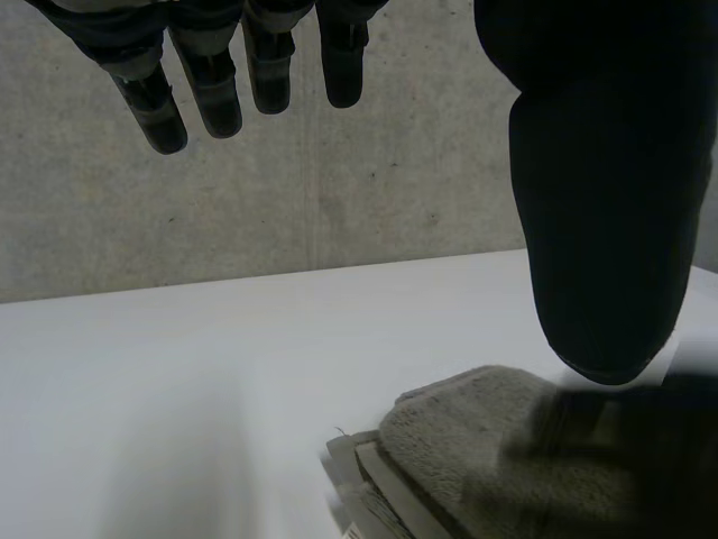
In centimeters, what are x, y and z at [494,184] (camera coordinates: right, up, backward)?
(24.0, 15.8, -78.6)

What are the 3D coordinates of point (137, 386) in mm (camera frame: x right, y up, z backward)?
(-217, -111, -427)

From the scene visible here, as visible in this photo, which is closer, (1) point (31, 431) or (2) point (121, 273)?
(1) point (31, 431)

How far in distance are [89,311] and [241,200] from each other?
0.834 feet

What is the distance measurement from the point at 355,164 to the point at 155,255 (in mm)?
329

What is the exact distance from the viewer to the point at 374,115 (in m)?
0.672

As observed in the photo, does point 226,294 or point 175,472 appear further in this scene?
point 226,294

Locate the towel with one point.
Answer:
(471, 439)

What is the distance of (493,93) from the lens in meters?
0.723

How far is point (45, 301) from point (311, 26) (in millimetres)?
529

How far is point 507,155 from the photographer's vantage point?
775 mm

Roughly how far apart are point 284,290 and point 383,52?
0.379 meters

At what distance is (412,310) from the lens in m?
0.604

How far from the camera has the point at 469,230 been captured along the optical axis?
804 millimetres

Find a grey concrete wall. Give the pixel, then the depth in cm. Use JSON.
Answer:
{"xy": [338, 202], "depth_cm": 70.4}

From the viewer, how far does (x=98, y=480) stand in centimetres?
32.0

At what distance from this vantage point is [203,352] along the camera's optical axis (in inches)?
19.34

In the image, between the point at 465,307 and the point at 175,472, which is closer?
the point at 175,472

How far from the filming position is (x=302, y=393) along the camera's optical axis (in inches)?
16.68
